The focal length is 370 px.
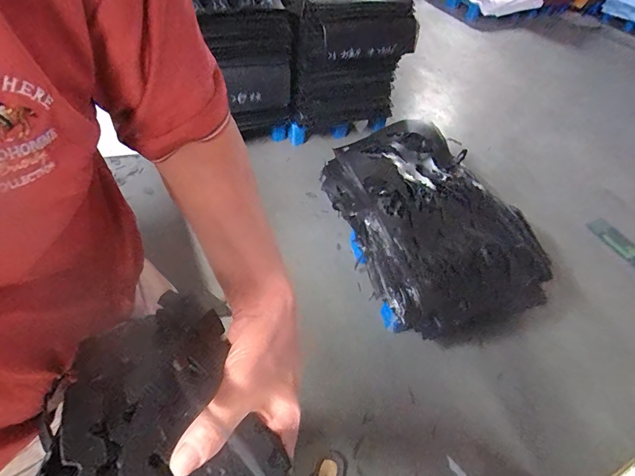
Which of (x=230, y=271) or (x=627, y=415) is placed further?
(x=627, y=415)

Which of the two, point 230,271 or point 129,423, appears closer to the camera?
point 129,423

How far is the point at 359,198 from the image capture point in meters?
1.411

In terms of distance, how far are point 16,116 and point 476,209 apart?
1.407 metres

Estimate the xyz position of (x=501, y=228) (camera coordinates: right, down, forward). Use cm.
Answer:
(67.1, -3.5, 134.5)

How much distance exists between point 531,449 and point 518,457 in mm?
54

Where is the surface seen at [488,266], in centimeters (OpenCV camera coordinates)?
(58.3, 9.8, 126.1)

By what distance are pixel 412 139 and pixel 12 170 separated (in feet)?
5.040

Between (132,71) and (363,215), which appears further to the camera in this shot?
(363,215)

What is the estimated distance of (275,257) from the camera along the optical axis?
0.321 meters

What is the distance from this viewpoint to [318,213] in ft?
5.784

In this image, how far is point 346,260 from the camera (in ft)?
5.142

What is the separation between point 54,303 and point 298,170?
5.798ft

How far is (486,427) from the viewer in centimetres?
126.3

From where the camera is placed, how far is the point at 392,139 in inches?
61.97

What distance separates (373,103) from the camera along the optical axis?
2.104 metres

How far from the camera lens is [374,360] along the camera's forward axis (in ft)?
4.324

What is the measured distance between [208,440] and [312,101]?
192.3cm

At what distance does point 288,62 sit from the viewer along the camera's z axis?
1793 mm

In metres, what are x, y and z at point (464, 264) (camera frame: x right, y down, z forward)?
(0.504, 0.089, 1.265)

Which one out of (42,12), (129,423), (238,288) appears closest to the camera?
(42,12)

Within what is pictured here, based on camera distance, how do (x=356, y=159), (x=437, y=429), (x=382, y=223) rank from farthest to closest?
(x=356, y=159)
(x=382, y=223)
(x=437, y=429)

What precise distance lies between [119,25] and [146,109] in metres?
0.070
